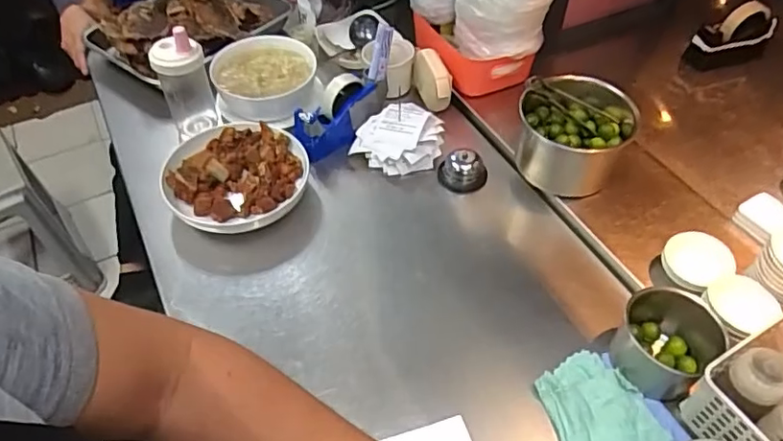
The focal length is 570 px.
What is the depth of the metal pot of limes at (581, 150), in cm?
91.0
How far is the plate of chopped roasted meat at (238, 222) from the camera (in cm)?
91.7
